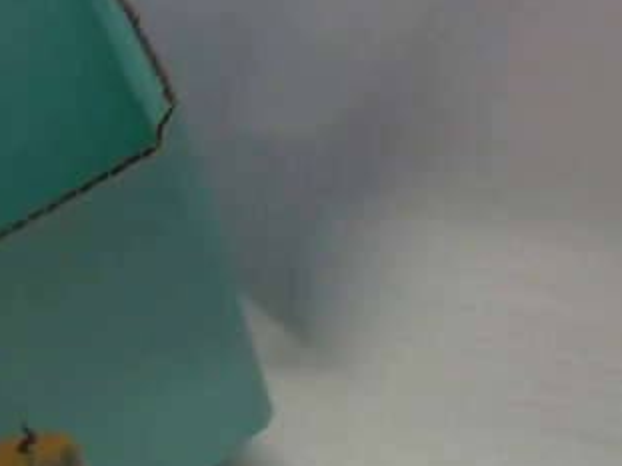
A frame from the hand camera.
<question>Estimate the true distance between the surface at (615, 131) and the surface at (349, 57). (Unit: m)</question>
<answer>0.069 metres</answer>
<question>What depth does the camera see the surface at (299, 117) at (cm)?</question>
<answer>20.1 centimetres</answer>
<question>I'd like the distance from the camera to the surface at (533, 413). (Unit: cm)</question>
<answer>16.5 centimetres</answer>
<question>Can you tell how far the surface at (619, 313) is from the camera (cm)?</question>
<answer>15.5 centimetres</answer>
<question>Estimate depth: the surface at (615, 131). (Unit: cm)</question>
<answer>15.5 centimetres</answer>
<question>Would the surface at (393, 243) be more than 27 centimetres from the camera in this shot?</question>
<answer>no</answer>
